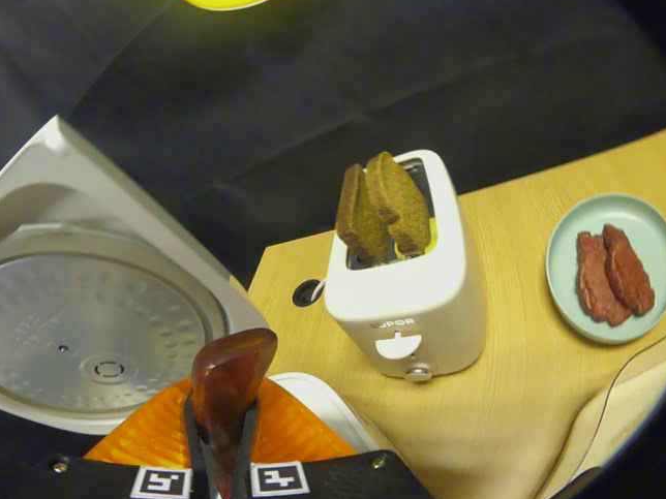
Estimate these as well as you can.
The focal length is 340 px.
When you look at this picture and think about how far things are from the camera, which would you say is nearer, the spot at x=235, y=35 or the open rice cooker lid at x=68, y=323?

The open rice cooker lid at x=68, y=323

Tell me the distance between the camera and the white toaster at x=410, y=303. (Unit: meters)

Around 0.241 m

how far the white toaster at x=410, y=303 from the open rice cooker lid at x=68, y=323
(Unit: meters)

Around 0.226 m

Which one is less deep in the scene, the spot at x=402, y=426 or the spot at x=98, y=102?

The spot at x=402, y=426

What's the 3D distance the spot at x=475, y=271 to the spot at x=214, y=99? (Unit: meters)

Around 0.481 m

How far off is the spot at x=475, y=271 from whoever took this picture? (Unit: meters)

Around 0.293 m

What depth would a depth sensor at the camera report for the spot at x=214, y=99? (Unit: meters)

Around 0.477 m

